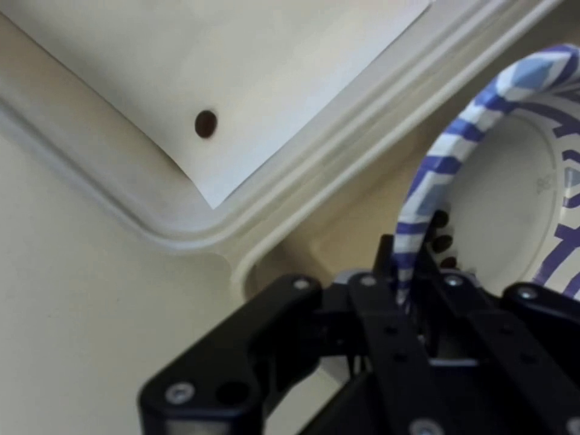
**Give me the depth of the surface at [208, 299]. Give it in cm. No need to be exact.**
Approximately 23 centimetres

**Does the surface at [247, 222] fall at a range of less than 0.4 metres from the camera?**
Yep

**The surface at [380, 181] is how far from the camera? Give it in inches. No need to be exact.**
Approximately 9 inches

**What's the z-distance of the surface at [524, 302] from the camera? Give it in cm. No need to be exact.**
Approximately 11 centimetres

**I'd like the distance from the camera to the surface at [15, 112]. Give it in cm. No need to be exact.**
Approximately 15 centimetres

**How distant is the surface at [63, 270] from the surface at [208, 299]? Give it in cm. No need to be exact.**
Approximately 7 centimetres

